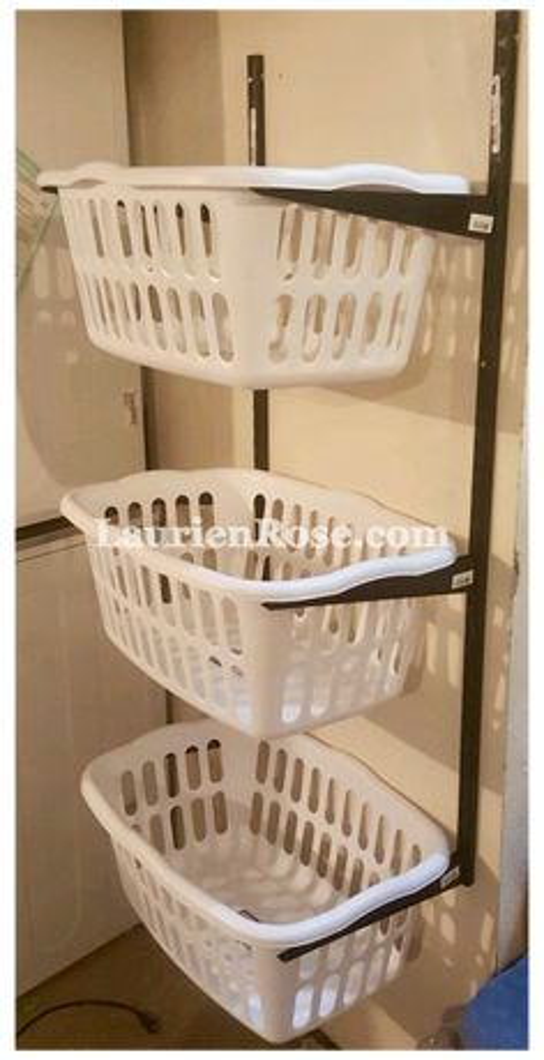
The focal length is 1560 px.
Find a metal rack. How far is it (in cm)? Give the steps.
Pixel: (482, 441)
Edges: (441, 890), (496, 12)
Span in pixels = √((496 - 441)² + (890 - 12)²) = 880 px
Actual span ≈ 120.3 cm
Distance from the camera = focal length × actual span / span in pixels = 1560 × 120.3 / 880 = 213.3 cm
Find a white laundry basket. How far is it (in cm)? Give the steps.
Pixel: (245, 270)
Edges: (70, 247), (420, 298)
Span in pixels = √((420 - 70)² + (298 - 247)²) = 354 px
Actual span ≈ 48.0 cm
Distance from the camera = focal length × actual span / span in pixels = 1560 × 48.0 / 354 = 211.5 cm
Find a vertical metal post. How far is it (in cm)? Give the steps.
Pixel: (485, 427)
Edges: (464, 876), (505, 12)
Span in pixels = √((505 - 464)² + (876 - 12)²) = 865 px
Actual span ≈ 121.5 cm
Distance from the camera = focal length × actual span / span in pixels = 1560 × 121.5 / 865 = 219.1 cm
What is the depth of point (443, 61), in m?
2.19
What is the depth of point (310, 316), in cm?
210.9
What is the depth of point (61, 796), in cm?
294.0
